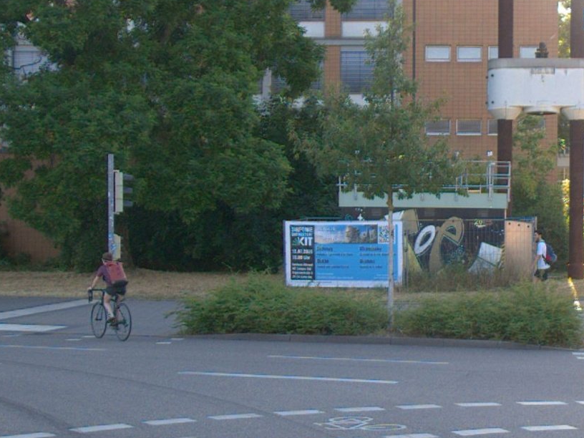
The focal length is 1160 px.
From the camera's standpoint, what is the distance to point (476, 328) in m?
21.3

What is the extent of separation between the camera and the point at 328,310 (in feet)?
72.6

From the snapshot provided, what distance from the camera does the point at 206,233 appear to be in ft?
136

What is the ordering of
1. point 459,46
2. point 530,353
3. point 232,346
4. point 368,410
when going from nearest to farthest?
point 368,410, point 530,353, point 232,346, point 459,46

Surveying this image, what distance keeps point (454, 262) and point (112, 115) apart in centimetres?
1040

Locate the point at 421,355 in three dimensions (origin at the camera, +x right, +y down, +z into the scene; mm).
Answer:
(2134, 2132, 18839)

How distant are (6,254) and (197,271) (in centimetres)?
1060

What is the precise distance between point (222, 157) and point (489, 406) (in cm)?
2264

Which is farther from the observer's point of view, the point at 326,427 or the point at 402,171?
the point at 402,171

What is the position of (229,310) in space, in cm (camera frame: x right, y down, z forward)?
(-122, 173, 2293)

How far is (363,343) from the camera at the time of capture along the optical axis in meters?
21.3

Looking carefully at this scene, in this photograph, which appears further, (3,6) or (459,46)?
(459,46)

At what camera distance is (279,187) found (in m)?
34.8

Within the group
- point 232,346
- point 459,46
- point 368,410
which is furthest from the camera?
point 459,46

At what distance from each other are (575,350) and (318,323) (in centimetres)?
503

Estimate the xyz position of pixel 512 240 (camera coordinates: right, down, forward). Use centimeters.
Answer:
(623, 57, 3235)

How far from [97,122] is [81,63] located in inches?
109

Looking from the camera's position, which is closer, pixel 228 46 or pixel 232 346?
pixel 232 346

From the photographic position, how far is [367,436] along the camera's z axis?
33.2ft

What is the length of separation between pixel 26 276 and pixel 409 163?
2180 centimetres

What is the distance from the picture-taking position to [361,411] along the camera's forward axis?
11857 millimetres

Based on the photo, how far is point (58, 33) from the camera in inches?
1278

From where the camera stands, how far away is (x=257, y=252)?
4003 centimetres
